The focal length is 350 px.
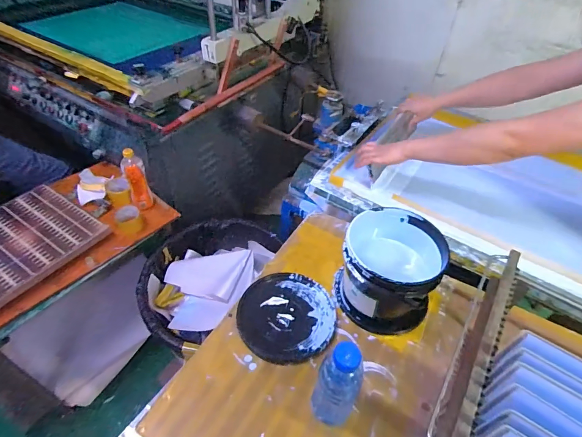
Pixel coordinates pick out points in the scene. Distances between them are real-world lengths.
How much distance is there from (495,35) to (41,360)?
8.210 ft

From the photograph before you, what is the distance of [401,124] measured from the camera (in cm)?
120.6

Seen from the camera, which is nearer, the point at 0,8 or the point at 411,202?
the point at 411,202

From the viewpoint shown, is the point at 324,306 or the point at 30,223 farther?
the point at 30,223

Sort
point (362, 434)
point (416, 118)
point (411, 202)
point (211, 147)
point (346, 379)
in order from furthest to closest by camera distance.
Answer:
point (211, 147) > point (416, 118) > point (411, 202) > point (362, 434) > point (346, 379)

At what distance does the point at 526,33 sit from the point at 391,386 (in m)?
1.659

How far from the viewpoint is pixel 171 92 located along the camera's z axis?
1.224 meters

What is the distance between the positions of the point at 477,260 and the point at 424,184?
341 mm

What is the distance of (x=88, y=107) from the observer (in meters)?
1.314

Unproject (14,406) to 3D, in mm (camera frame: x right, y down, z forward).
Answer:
(-939, 639, 1238)

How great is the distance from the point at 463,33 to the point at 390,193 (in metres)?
1.119

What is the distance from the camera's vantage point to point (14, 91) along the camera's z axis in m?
1.611

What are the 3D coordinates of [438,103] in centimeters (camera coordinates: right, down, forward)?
(54.7, -42.7, 128.9)

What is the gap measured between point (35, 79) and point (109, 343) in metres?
1.120

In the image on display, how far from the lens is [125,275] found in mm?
1537

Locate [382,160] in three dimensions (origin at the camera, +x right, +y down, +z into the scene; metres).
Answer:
(0.261, -0.167, 0.994)

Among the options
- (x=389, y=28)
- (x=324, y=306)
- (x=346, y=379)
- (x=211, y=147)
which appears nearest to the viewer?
(x=346, y=379)

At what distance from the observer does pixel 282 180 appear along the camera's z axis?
2.059m

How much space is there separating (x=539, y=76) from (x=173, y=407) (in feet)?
4.298

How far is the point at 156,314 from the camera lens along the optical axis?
1113 mm

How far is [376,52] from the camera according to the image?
77.85 inches

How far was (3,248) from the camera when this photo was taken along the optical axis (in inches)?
41.16

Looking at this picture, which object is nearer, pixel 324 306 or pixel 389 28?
pixel 324 306
